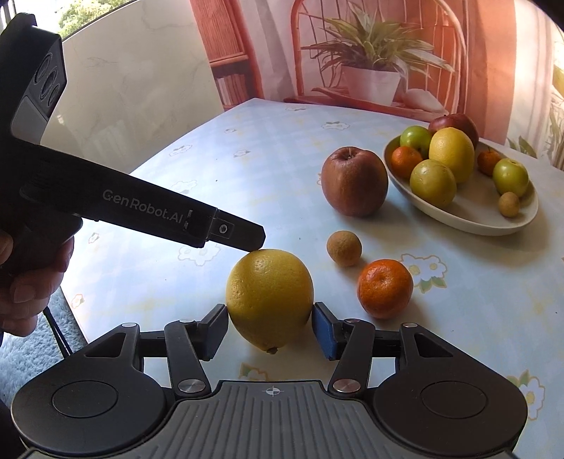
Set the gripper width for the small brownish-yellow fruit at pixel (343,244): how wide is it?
26 mm.
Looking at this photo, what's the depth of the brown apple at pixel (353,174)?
206 mm.
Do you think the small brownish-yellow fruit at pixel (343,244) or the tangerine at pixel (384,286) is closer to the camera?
The tangerine.
